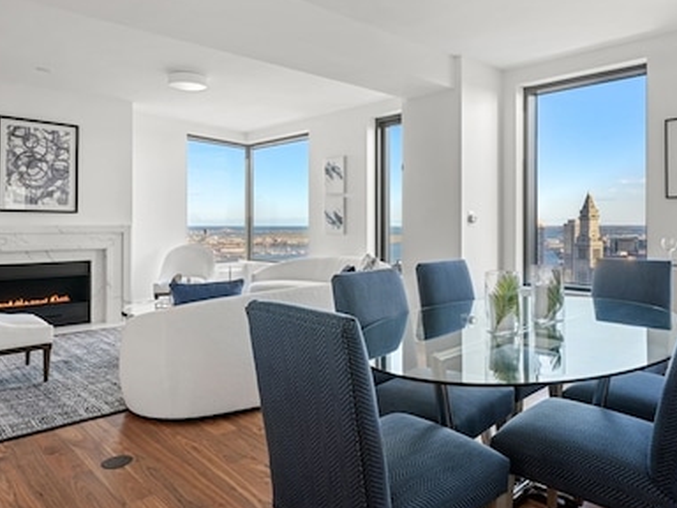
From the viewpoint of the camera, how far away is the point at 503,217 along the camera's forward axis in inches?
190

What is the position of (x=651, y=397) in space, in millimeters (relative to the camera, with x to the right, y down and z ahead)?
(1235, 564, 2038)

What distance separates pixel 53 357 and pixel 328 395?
167 inches

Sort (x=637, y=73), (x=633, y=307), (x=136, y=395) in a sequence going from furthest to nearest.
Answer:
(x=637, y=73) → (x=136, y=395) → (x=633, y=307)

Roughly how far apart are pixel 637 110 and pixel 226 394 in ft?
12.4

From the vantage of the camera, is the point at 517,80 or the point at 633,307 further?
the point at 517,80

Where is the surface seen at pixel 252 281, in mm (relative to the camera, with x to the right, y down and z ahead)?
(-975, 307, 6380)

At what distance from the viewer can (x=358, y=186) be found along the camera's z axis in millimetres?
6422

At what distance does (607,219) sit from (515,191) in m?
0.82

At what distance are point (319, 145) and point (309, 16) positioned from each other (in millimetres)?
3542

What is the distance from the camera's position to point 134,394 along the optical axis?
3.32 metres

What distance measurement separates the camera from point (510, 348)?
2034 mm

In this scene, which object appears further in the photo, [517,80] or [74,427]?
[517,80]

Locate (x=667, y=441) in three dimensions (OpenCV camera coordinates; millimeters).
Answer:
(867, 493, 1366)

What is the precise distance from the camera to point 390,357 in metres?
1.98

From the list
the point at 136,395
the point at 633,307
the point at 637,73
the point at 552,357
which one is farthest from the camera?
the point at 637,73

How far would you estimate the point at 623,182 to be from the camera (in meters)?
4.23

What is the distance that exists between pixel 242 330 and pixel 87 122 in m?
3.98

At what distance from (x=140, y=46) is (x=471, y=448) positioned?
4117 millimetres

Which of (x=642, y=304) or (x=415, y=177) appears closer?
(x=642, y=304)

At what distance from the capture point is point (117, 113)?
6210 millimetres

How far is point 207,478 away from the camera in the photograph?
2.54 m

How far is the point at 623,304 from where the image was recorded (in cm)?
290
